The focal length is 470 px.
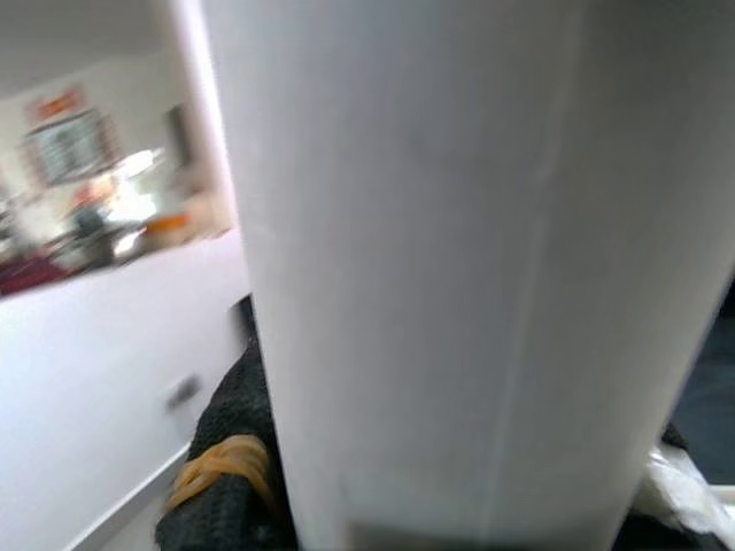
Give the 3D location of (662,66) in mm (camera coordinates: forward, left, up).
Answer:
(42, -27, 18)

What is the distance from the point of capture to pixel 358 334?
52 mm

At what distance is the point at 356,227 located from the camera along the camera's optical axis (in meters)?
0.048

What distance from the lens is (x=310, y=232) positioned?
0.050 meters

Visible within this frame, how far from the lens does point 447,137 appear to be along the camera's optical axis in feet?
0.143

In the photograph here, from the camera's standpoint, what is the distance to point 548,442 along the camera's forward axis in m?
0.055

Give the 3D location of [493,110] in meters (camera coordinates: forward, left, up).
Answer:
(0.043, -0.012, 0.015)

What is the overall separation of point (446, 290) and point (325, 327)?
1.5 centimetres

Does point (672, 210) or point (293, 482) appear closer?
point (672, 210)

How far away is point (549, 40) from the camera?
4.1 centimetres

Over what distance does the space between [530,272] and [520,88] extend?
0.057ft

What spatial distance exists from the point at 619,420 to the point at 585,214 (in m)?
0.028

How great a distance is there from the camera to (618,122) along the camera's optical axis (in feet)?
0.140

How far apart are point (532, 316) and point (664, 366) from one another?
0.068 ft

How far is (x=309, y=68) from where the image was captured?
0.045 meters

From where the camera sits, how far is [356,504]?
0.209 ft

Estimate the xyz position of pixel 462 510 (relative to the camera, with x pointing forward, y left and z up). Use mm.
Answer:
(61, -12, -32)

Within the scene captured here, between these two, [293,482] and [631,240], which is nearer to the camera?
[631,240]

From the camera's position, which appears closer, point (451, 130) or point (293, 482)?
point (451, 130)
